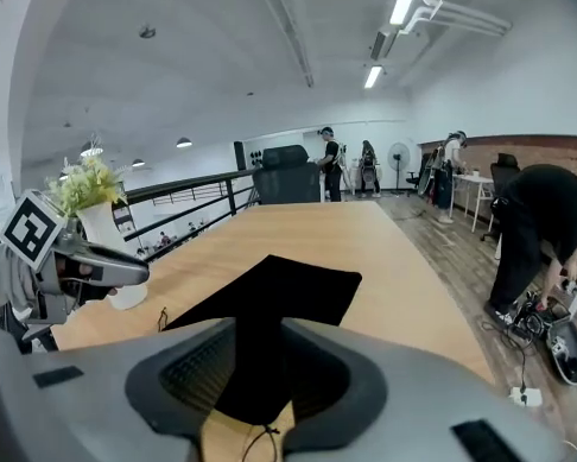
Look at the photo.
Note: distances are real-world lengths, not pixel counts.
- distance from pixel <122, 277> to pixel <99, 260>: 37mm
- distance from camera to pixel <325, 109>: 4768mm
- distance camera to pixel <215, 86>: 3641mm
